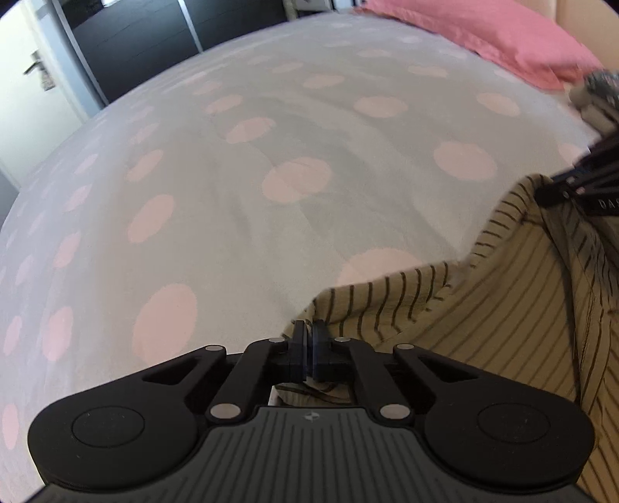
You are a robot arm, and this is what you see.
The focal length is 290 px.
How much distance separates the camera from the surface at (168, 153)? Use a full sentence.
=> Measured from the camera, the surface at (168, 153) is 359 millimetres away.
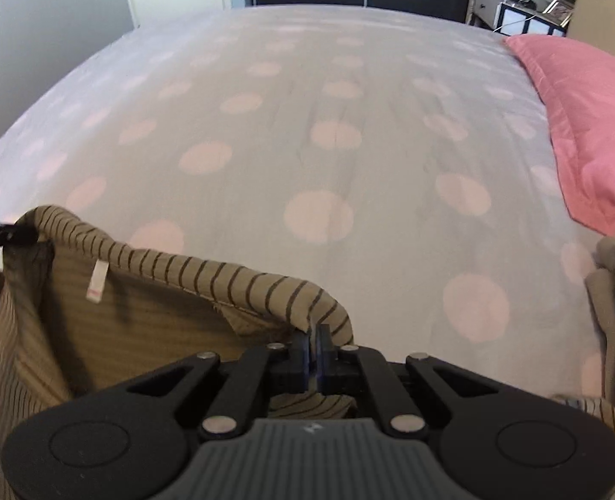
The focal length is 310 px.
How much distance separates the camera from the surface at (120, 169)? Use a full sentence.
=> Measured from the camera, the surface at (120, 169) is 386 millimetres away.
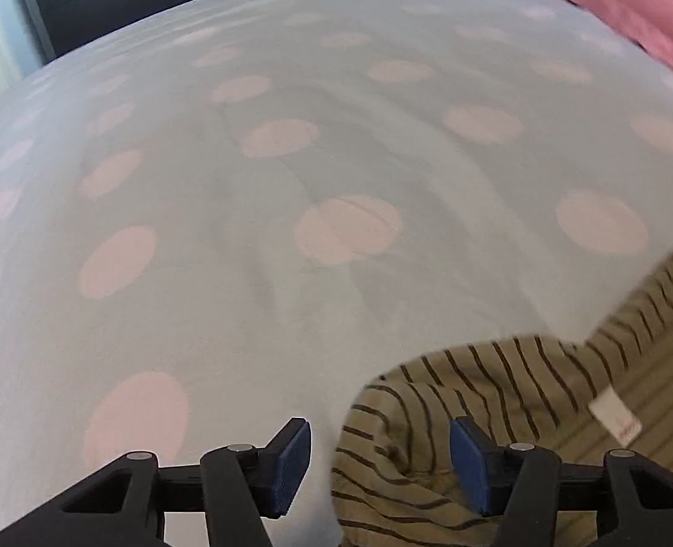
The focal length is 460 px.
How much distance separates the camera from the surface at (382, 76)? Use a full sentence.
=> Measured from the camera, the surface at (382, 76) is 452 millimetres away.
